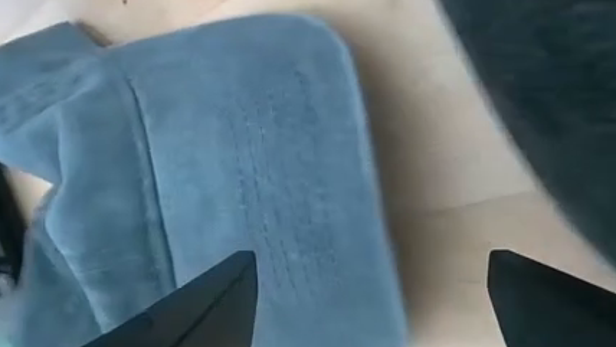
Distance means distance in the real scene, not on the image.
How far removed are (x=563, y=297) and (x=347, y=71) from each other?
0.093 m

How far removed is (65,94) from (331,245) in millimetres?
122

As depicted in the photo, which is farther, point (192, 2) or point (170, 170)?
point (192, 2)

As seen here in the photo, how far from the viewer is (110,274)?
0.187m

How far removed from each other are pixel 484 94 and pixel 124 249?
0.145 m

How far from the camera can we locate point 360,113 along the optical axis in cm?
14.7

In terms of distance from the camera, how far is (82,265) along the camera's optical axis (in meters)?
0.186

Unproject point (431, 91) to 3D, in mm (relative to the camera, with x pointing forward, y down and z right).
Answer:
(162, -29, 43)

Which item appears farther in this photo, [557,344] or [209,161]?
[209,161]

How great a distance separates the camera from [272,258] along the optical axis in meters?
0.165

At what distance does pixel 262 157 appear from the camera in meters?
0.160

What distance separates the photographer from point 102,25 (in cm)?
25.2

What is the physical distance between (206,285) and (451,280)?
4.69 inches

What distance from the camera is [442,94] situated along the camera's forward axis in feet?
0.526

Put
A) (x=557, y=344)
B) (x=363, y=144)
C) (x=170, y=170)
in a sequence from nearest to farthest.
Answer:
(x=557, y=344) → (x=363, y=144) → (x=170, y=170)

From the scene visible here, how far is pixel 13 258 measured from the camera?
30.9cm

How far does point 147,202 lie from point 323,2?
102mm

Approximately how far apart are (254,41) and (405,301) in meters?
0.118

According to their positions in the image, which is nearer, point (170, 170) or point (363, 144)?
point (363, 144)

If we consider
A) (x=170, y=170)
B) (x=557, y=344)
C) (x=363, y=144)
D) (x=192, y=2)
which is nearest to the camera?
(x=557, y=344)

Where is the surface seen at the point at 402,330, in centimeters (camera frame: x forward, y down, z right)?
(16.1, 5.5, 3.3)

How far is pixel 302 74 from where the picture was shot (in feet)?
0.494

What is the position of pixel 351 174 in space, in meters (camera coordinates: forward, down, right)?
(0.151, 0.001, 0.014)
